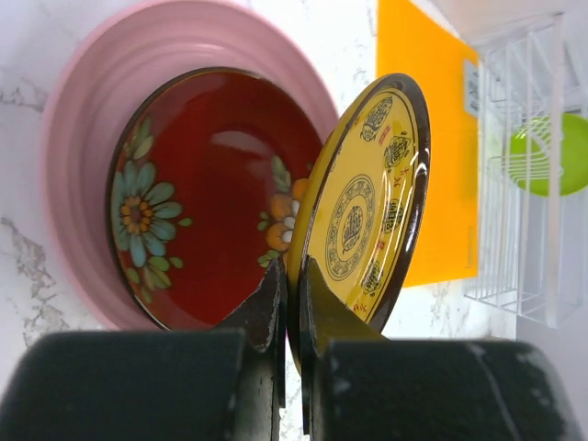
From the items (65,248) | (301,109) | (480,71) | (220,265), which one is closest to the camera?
(65,248)

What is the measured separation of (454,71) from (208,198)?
39.8cm

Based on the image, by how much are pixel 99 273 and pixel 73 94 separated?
74 millimetres

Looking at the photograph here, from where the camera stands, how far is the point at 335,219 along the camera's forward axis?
0.168m

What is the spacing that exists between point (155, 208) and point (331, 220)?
0.086m

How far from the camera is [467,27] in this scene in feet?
1.589

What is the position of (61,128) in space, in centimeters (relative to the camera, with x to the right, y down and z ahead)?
(-9.4, -3.7, 14.1)

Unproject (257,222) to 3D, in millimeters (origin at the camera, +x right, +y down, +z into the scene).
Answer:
(-26, 1, 228)

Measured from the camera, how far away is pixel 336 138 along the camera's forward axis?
0.411ft

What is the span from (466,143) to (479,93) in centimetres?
8.6

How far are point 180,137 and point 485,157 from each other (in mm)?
551

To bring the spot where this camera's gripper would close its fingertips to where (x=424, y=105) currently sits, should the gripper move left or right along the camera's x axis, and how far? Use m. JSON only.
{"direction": "right", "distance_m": 0.071}

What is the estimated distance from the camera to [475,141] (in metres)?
0.498

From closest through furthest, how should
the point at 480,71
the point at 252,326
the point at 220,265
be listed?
the point at 252,326 < the point at 220,265 < the point at 480,71

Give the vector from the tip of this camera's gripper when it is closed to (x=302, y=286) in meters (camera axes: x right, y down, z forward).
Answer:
(0.003, 0.001, -0.039)

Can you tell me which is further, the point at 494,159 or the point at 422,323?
the point at 494,159

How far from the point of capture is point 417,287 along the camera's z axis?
0.418 metres

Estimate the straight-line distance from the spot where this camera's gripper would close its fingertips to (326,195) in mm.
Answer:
33

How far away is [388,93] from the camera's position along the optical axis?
0.169 meters

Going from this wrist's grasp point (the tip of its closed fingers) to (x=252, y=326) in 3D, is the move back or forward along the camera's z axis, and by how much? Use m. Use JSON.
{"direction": "back", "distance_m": 0.069}

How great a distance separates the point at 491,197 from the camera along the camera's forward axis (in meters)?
0.620

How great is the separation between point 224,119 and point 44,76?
0.084 meters

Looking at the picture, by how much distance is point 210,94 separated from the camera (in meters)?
0.192

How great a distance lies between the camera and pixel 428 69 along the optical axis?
416 mm

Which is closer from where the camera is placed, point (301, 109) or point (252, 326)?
point (252, 326)

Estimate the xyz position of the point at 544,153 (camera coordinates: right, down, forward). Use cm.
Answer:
(42.0, -11.7, 61.1)
